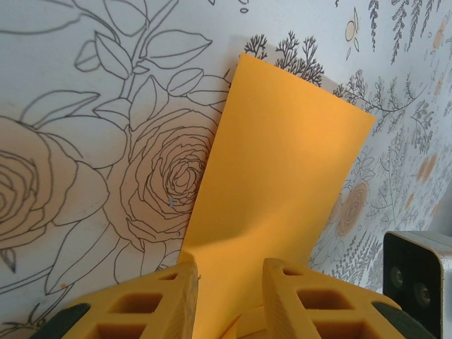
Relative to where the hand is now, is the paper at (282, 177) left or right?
right
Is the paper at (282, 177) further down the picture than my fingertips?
no
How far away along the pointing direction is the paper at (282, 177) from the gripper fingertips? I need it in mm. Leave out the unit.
28
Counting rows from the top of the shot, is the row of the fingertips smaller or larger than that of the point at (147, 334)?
smaller
